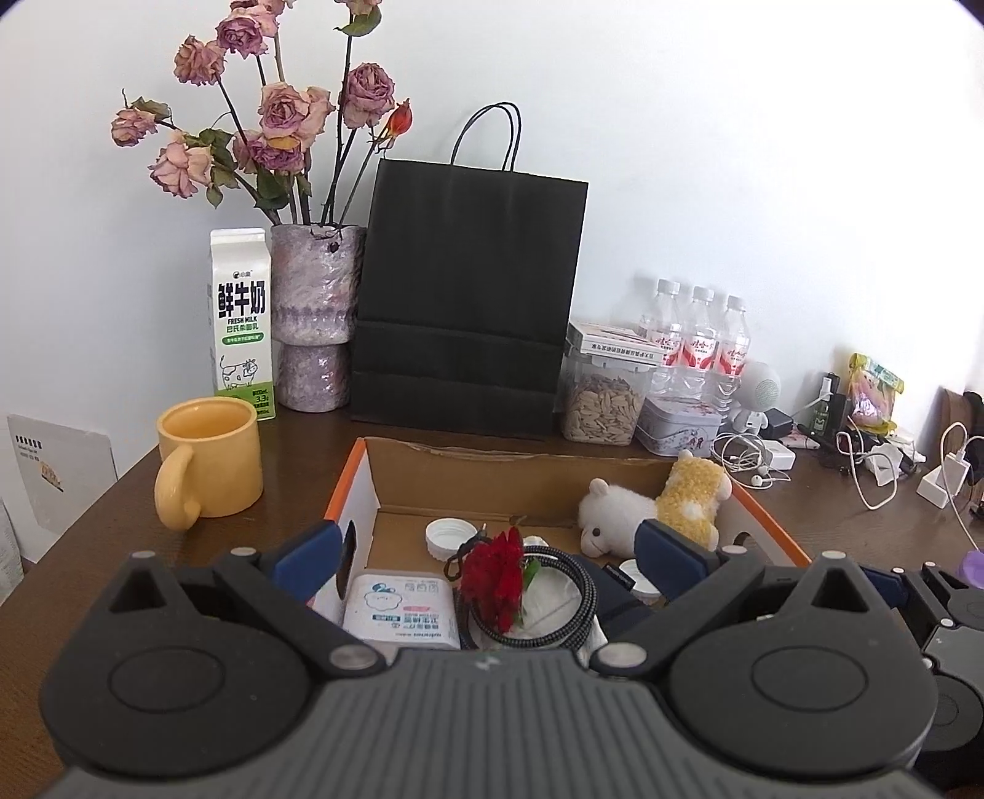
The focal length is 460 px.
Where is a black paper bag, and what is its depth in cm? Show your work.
Location: (468, 295)
Opposite edges: (365, 251), (573, 281)
Size in the image = √((573 − 365)² + (281 − 251)²) = 210 px
Real size ≈ 24.6 cm
Depth = focal length × real size ÷ size in the image = 460 × 24.6 ÷ 210 = 53.9 cm
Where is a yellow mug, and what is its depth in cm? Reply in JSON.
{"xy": [210, 458], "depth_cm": 31.3}
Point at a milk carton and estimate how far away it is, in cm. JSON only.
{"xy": [242, 323], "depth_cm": 46.5}
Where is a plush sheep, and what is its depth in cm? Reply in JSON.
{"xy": [658, 504], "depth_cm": 35.4}
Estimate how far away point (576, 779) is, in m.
0.037
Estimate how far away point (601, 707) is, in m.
0.048
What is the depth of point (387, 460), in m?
0.372
